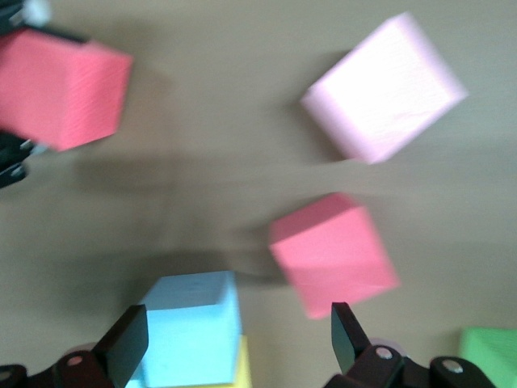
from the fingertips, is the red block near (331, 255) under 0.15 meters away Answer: yep
